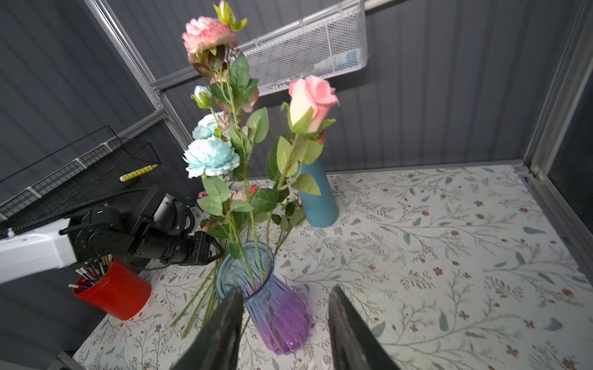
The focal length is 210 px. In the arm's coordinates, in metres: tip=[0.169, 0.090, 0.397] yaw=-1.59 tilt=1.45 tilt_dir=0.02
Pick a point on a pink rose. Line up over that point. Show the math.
Pink rose: at (313, 96)
Spot straight below the gripper: below the image
Gap right in the image ≈ 0.043 m
Gap up in the image ≈ 0.173 m
Image right, in the arm's axes = (cos(yaw), sin(yaw)) = (cos(-1.59), sin(-1.59)) = (-0.019, -1.000)
Image up, in the arm's axes = (-sin(yaw), cos(yaw)) = (1.000, -0.019)
Move = gap right × image right + gap up × image up = 0.043 × (-0.019, -1.000) + 0.173 × (1.000, -0.019) = (0.172, -0.046) m
Target = tip + move = (0.169, 0.090) + (0.172, -0.046) = (0.341, 0.044) m
Distance to move = √(0.172² + (-0.046)²) = 0.178 m
Lined up before the move (within 0.02 m)? 0.178 ≥ 0.02, so no
